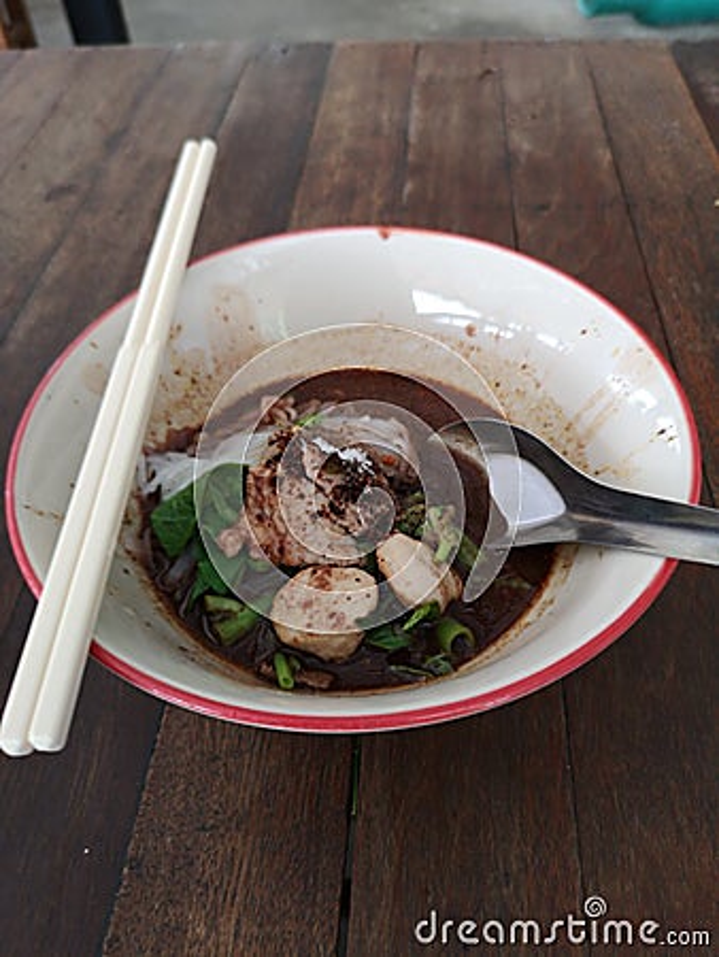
the white ceramic bowl @ (447, 305)/the sliced meatball @ (324, 611) farther from lens = The white ceramic bowl.
estimated width of the sliced meatball @ (324, 611) = 2.5 cm.
the white ceramic bowl @ (447, 305) - width = 17.6 cm.
